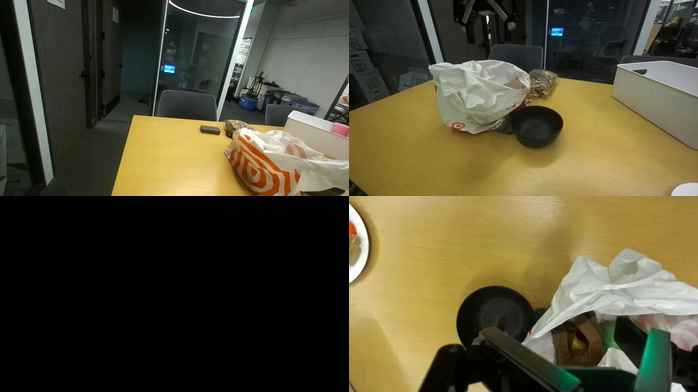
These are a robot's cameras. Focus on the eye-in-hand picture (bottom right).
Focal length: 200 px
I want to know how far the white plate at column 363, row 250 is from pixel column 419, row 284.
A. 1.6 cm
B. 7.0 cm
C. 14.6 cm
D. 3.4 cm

C

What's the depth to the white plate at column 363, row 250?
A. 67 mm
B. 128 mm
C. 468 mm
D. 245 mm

C

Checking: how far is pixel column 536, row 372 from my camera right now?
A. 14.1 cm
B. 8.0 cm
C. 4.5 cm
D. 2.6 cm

B

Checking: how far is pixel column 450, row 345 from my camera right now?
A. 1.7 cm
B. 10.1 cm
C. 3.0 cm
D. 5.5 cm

B

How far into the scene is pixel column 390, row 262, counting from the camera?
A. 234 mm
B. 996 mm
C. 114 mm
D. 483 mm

D

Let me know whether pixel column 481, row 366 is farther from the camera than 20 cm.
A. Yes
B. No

B

